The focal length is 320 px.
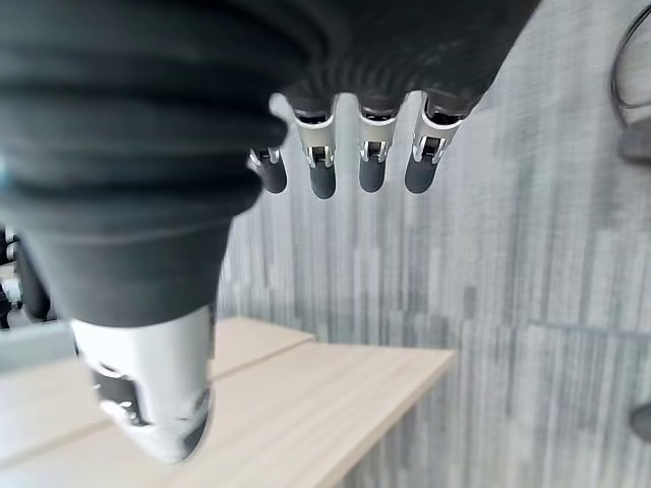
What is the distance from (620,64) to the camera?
1.503 ft

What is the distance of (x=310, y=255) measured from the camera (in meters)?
0.89

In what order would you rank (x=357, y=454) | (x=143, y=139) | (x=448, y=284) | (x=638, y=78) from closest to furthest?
1. (x=143, y=139)
2. (x=357, y=454)
3. (x=638, y=78)
4. (x=448, y=284)

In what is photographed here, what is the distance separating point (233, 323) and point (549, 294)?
831 millimetres

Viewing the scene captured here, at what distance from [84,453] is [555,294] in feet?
2.48

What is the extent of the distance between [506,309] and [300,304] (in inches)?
20.68

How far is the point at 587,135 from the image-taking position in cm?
49.4

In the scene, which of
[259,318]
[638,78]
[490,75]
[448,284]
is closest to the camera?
[490,75]

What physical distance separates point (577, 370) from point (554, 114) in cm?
42.3

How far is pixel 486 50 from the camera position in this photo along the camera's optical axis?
0.229 ft

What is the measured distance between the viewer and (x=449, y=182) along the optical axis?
0.63 m

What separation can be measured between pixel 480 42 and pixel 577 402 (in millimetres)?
685

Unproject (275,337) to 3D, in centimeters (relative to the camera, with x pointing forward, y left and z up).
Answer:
(88.4, 9.7, -21.5)

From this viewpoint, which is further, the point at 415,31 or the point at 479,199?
the point at 479,199

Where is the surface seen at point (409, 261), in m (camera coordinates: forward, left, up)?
(0.704, -0.217, -0.005)

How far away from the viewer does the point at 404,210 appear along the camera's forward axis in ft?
2.29

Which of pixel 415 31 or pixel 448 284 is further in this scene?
pixel 448 284

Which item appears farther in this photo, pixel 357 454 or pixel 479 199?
pixel 479 199

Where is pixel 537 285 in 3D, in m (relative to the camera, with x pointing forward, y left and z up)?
(0.556, -0.393, -0.045)

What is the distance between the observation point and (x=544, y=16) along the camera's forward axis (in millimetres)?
510

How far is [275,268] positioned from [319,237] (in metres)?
0.21

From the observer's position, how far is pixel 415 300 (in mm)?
704

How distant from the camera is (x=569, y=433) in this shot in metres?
0.55
